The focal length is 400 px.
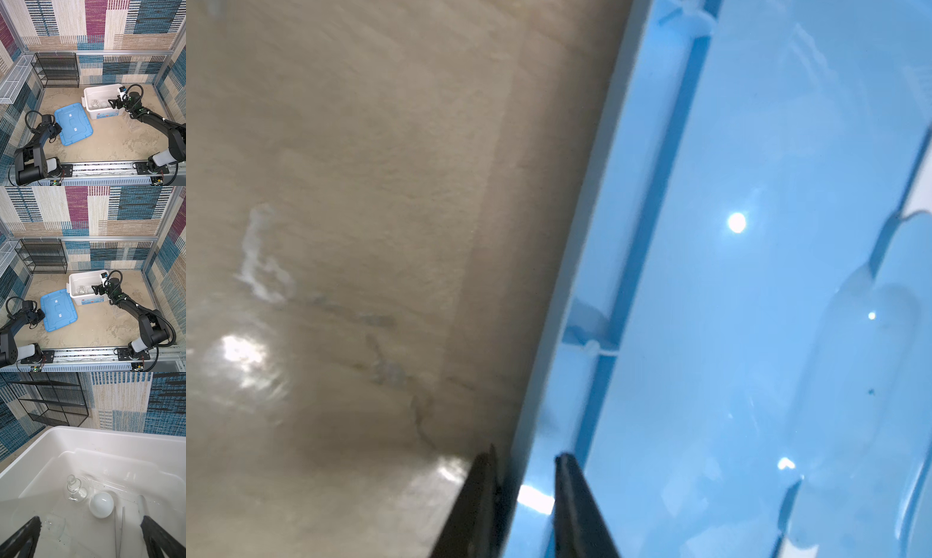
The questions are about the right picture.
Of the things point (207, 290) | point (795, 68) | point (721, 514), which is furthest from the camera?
point (721, 514)

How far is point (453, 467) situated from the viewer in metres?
0.10

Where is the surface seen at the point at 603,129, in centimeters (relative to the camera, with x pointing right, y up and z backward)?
(1.0, 3.2, -9.0)

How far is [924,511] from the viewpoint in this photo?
167mm

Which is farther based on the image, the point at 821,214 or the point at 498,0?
the point at 821,214

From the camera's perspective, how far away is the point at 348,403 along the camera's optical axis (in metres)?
0.09

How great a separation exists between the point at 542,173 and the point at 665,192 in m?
0.03

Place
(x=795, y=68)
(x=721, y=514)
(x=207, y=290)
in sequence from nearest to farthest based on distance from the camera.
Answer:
(x=207, y=290), (x=795, y=68), (x=721, y=514)

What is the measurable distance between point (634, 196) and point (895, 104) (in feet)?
0.27

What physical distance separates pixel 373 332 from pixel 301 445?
0.090ft

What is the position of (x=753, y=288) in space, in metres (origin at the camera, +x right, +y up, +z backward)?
(0.051, -0.002, -0.112)

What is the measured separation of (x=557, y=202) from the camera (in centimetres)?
9.4

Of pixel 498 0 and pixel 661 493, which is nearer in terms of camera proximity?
pixel 498 0

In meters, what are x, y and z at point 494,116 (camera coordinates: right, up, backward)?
(-0.014, 0.033, -0.083)

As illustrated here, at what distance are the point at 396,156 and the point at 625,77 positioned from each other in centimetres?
5.1

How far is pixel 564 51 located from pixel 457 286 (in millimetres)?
55

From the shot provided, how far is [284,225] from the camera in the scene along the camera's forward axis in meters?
0.07

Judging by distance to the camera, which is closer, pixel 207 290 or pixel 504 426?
pixel 207 290

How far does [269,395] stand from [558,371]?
2.44 inches

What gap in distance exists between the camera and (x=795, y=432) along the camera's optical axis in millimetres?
131

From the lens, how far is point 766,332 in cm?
11.7

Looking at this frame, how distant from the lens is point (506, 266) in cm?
9.2

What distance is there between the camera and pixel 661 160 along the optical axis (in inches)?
3.68
